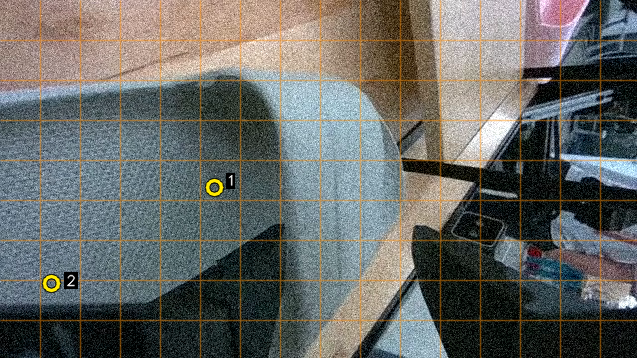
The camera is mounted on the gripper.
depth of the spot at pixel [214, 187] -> 13.3 cm
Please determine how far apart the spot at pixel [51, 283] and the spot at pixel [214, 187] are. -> 6.0 cm
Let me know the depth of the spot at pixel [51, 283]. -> 10.0 cm
